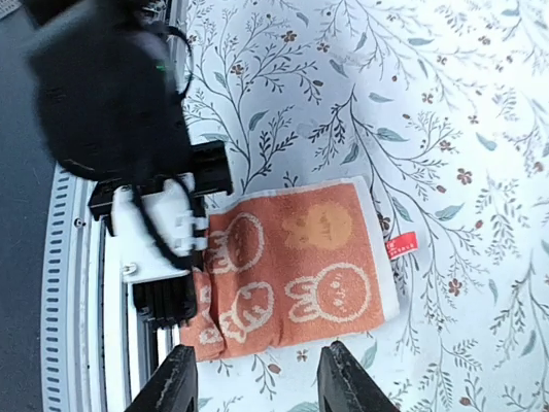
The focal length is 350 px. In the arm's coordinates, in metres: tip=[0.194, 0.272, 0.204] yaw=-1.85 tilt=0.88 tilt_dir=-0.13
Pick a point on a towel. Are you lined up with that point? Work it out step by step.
Towel: at (298, 273)
Spot straight below the gripper: (298, 338)
Error right in the image ≈ 0.002 m
Error up in the image ≈ 0.054 m
Image right, in the arm's axes = (cos(yaw), sin(yaw)) = (cos(-1.85), sin(-1.85)) = (-0.276, -0.961)
Image up, in the arm's axes = (-sin(yaw), cos(yaw)) = (0.961, -0.276)
Move = error right × image right + error up × image up = 0.002 × (-0.276, -0.961) + 0.054 × (0.961, -0.276) = (0.051, -0.017) m
New position = tip + move = (0.194, 0.272) + (0.051, -0.017) = (0.245, 0.255) m
Length of the move = √(0.051² + (-0.017)²) = 0.054 m
Lined up (within 0.02 m)? 0.054 ≥ 0.02, so no
